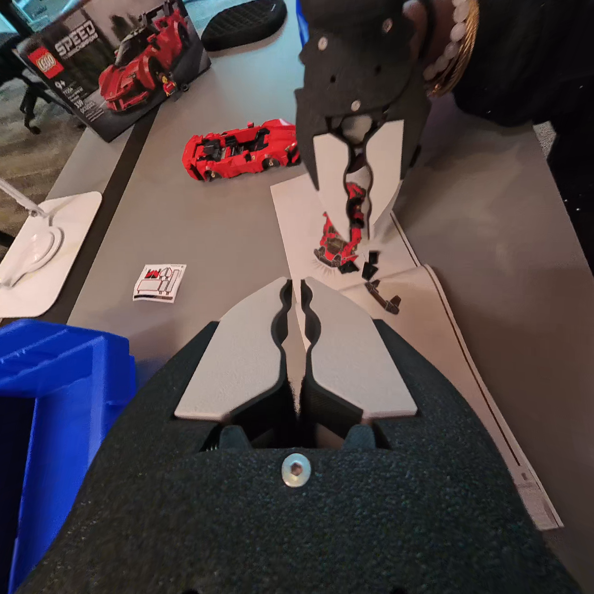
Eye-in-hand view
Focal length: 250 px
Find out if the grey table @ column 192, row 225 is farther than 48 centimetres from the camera nope
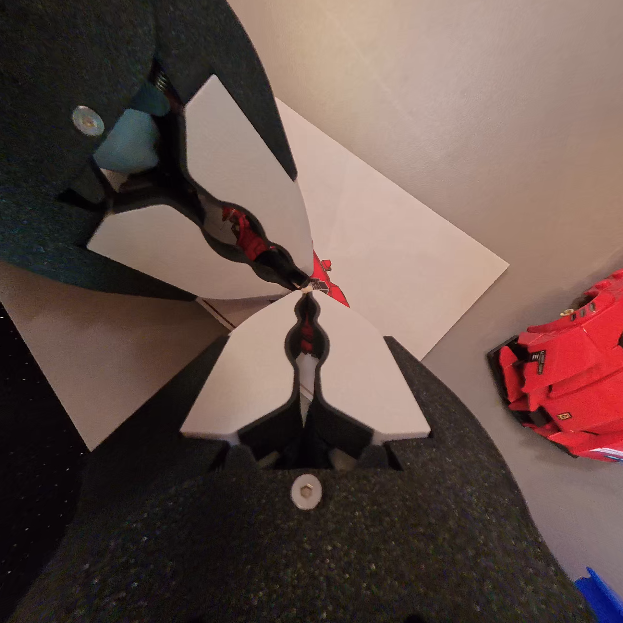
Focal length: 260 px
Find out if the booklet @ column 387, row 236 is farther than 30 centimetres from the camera nope
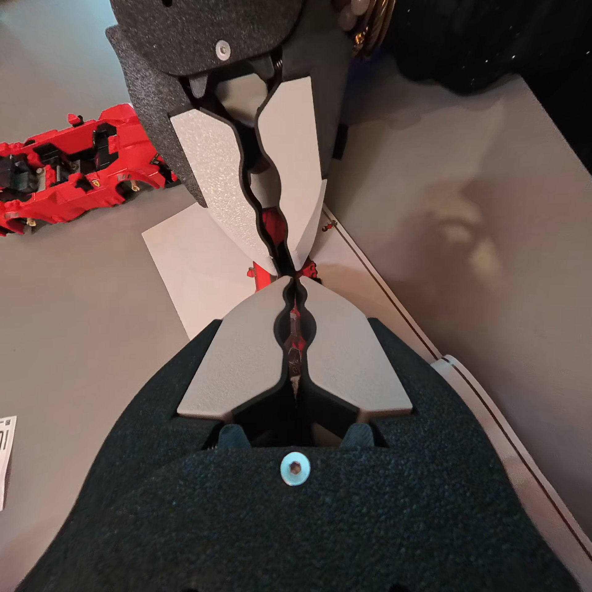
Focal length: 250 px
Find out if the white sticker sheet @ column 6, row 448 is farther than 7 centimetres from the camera yep
